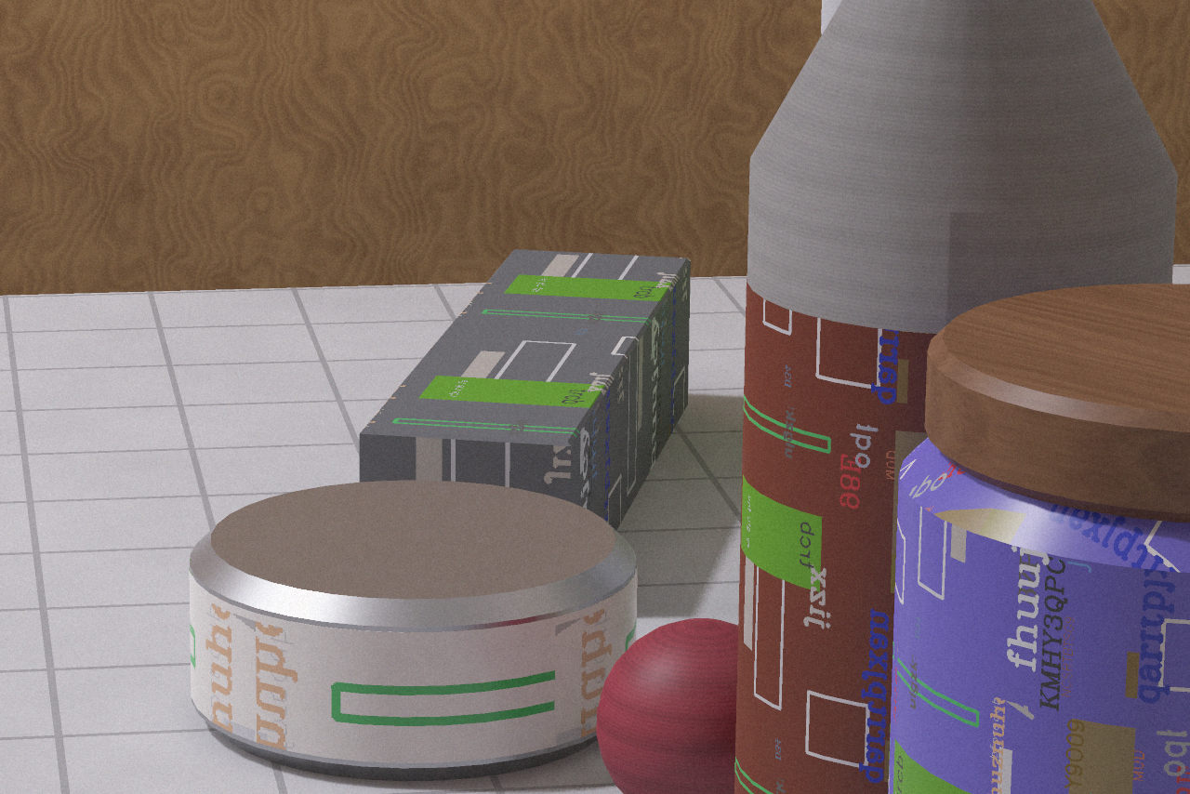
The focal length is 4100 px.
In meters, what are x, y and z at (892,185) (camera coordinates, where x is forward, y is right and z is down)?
(0.613, 0.044, -0.032)

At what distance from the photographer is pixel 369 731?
74.4 cm

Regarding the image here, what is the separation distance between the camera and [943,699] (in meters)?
0.560

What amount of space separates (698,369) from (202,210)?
25.1cm

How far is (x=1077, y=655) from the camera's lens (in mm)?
541

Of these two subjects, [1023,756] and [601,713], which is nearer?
[1023,756]

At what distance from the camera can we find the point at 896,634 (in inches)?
22.72

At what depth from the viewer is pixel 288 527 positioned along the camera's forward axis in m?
0.783

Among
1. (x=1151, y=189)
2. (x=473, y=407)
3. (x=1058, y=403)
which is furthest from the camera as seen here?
(x=473, y=407)

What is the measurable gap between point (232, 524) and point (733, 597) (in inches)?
4.91

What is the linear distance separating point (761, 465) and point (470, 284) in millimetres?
490

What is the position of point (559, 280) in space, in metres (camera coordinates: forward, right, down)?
(0.970, -0.008, -0.028)

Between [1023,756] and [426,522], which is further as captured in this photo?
[426,522]

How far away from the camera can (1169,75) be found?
1280 mm

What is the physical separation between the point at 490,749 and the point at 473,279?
522 millimetres

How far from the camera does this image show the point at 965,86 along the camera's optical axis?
0.614 metres

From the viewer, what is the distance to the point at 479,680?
743 millimetres
